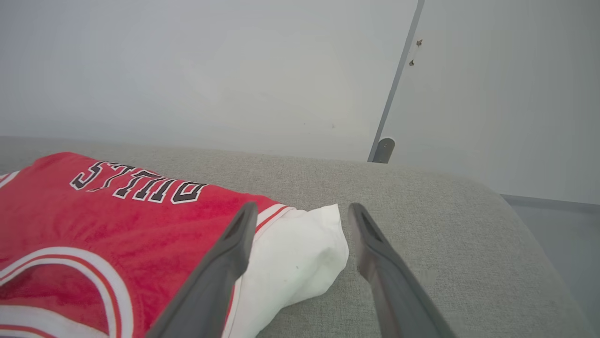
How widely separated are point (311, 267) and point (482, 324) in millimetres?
162

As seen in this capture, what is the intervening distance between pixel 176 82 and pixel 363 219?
1.576 feet

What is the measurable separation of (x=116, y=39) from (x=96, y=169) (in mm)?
281

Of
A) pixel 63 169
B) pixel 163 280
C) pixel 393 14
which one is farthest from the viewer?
pixel 393 14

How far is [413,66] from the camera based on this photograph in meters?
0.457

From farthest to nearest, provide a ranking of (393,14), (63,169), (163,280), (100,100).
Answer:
(100,100), (393,14), (63,169), (163,280)

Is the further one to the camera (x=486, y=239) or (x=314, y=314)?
(x=486, y=239)

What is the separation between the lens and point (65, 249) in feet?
0.607

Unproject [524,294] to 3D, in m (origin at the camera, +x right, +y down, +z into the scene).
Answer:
(0.225, 0.124, 0.220)

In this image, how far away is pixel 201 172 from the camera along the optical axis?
0.313m

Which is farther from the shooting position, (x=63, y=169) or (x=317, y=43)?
(x=317, y=43)

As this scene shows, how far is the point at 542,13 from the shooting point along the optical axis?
0.378 meters

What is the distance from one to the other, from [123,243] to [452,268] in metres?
0.309

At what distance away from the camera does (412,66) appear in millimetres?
458

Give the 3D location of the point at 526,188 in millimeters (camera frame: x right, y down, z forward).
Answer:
(660, 57, 649)

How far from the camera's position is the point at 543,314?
206 millimetres

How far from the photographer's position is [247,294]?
0.585ft

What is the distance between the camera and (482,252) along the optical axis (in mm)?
252

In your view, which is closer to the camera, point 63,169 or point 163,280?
point 163,280

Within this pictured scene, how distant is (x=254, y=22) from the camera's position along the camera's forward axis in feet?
1.238

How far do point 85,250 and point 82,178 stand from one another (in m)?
0.105

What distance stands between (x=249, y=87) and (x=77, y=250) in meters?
0.363

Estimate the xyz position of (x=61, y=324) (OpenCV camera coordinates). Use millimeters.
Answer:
(-185, 121, 170)
